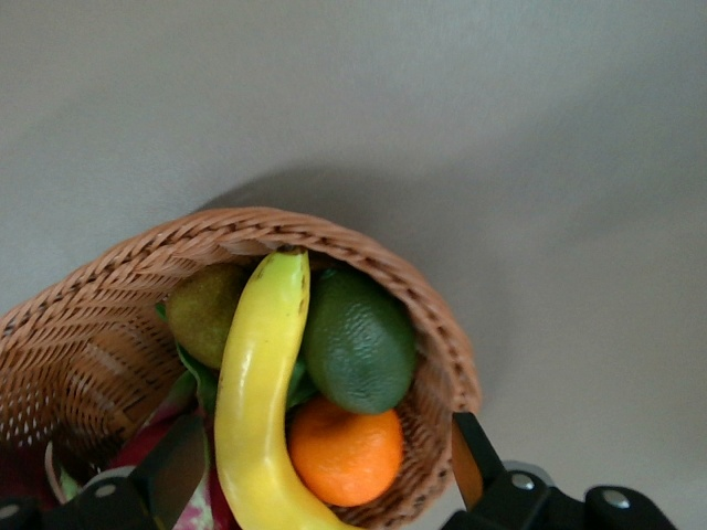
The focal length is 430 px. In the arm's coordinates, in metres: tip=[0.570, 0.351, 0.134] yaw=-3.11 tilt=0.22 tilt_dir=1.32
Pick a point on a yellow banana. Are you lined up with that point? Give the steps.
Yellow banana: pixel (260, 410)
Going straight down, the gripper lands at: (341, 342)
Offset right in the picture ≈ -0.041 m
Offset up in the picture ≈ -0.030 m
Picture right, in the arm's axes = (cos(yaw), sin(yaw)) = (cos(-3.11), sin(-3.11)) = (-1.000, -0.032)
Picture up, in the arm's axes = (-sin(yaw), cos(yaw)) = (0.032, -1.000)
Move = offset right × picture right + offset up × picture up = -0.041 × (-1.000, -0.032) + (-0.030) × (0.032, -1.000) = (0.040, 0.031) m
Target = tip + move = (0.570, 0.351) + (0.040, 0.031) = (0.610, 0.382) m
Distance to move = √(0.040² + 0.031²) = 0.051 m
Lined up (within 0.02 m)? 0.051 ≥ 0.02, so no
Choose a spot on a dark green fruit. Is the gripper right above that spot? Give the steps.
Dark green fruit: pixel (359, 342)
Going straight down, the gripper lands at: (341, 342)
Offset right in the picture ≈ 0.009 m
Offset up in the picture ≈ 0.000 m
Picture right, in the arm's axes = (cos(yaw), sin(yaw)) = (cos(-3.11), sin(-3.11)) = (-1.000, -0.032)
Picture up, in the arm's axes = (-sin(yaw), cos(yaw)) = (0.032, -1.000)
Move = offset right × picture right + offset up × picture up = 0.009 × (-1.000, -0.032) + 0.000 × (0.032, -1.000) = (-0.009, 0.000) m
Target = tip + move = (0.570, 0.351) + (-0.009, 0.000) = (0.561, 0.351) m
Distance to move = √((-0.009)² + 0.000²) = 0.009 m
Lined up (within 0.02 m)? 0.009 < 0.02, so yes
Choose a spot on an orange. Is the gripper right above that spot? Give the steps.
Orange: pixel (345, 453)
Going straight down, the gripper lands at: (341, 342)
Offset right in the picture ≈ 0.000 m
Offset up in the picture ≈ -0.072 m
Picture right, in the arm's axes = (cos(yaw), sin(yaw)) = (cos(-3.11), sin(-3.11)) = (-1.000, -0.032)
Picture up, in the arm's axes = (-sin(yaw), cos(yaw)) = (0.032, -1.000)
Move = offset right × picture right + offset up × picture up = 0.000 × (-1.000, -0.032) + (-0.072) × (0.032, -1.000) = (-0.002, 0.072) m
Target = tip + move = (0.570, 0.351) + (-0.002, 0.072) = (0.568, 0.423) m
Distance to move = √((-0.002)² + 0.072²) = 0.072 m
Lined up (within 0.02 m)? 0.072 ≥ 0.02, so no
